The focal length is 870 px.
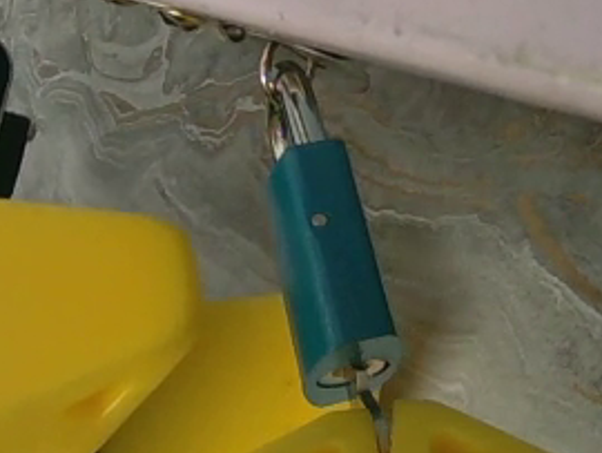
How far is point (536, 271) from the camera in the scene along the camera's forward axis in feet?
0.429

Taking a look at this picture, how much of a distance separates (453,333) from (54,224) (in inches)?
2.74

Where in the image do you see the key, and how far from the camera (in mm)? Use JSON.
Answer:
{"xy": [369, 384], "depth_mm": 97}

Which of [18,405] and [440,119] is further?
[440,119]

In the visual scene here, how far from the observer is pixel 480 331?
0.138m

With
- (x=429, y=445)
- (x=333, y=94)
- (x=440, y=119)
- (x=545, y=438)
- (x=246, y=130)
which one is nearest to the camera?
(x=429, y=445)

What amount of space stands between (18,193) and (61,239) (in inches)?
7.66

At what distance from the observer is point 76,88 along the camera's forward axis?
0.260 m

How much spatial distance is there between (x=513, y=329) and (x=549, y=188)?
22mm

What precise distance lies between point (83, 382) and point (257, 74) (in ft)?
0.364

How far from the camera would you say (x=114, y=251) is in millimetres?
100

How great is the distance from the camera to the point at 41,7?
289mm

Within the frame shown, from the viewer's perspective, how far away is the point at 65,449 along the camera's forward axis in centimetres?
9.4

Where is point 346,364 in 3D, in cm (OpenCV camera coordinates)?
(0.5, 1.4, 9.3)

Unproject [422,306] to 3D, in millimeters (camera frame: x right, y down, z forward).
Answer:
(21, 13, 148)

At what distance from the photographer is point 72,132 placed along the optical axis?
0.258 meters

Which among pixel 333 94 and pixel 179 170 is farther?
pixel 179 170

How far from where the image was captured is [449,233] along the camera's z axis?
14.5cm
